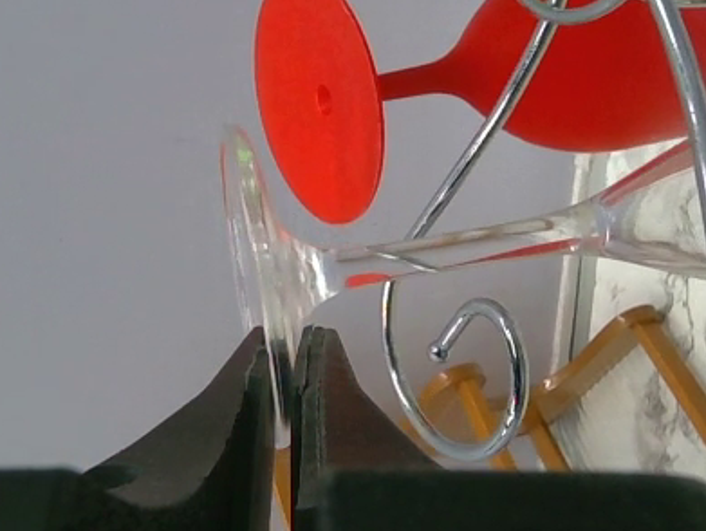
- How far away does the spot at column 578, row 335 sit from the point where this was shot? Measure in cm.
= 62.1
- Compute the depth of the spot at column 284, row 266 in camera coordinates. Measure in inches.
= 5.5
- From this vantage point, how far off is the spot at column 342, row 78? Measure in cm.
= 19.7
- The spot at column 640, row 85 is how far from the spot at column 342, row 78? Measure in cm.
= 10.9
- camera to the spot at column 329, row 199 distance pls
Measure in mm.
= 219
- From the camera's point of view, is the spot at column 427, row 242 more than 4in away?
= Yes
